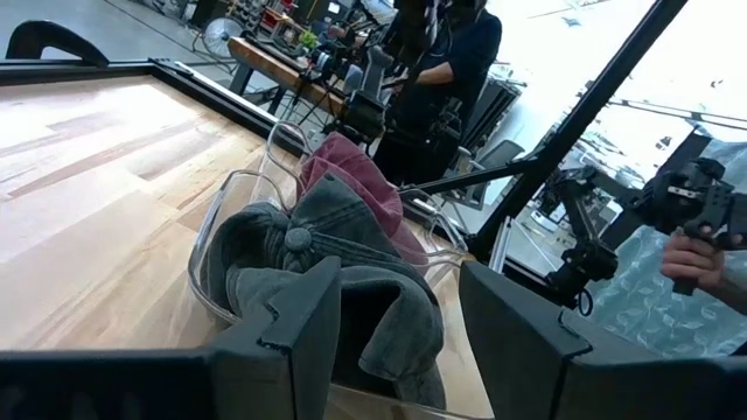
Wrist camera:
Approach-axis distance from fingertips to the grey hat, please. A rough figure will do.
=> approximately 148 mm
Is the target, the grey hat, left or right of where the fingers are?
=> left
